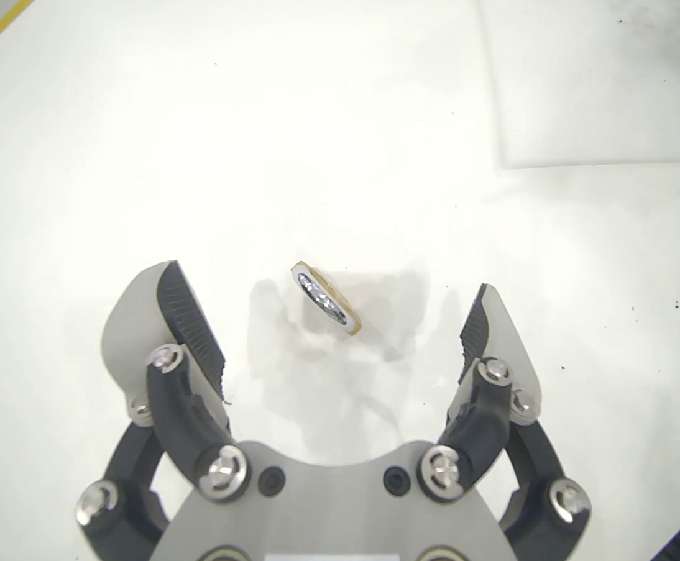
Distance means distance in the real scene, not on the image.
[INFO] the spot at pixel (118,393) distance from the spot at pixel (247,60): 23.4 cm
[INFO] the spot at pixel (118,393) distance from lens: 18.8 cm
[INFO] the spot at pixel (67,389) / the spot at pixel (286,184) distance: 19.9 cm
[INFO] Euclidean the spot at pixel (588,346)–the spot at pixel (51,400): 34.7 cm
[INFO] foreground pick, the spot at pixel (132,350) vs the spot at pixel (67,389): the spot at pixel (132,350)
